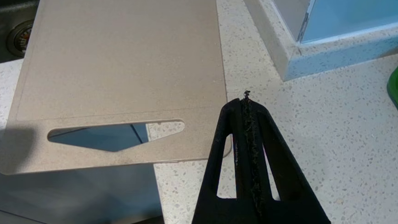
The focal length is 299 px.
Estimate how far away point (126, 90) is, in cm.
36.6
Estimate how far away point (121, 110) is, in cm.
35.5
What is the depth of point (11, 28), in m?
0.71
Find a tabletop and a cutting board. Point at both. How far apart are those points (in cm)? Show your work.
Tabletop: at (332, 145), depth ~ 32.6 cm
Cutting board: at (127, 40), depth ~ 39.9 cm
Difference in the image plane ~ 28.0 cm
Depth difference = 39.9 - 32.6 = 7.3 cm
Distance = sqrt(difference in the image plane**2 + depth difference**2) = sqrt(28.0**2 + 7.3**2) = 28.9 cm
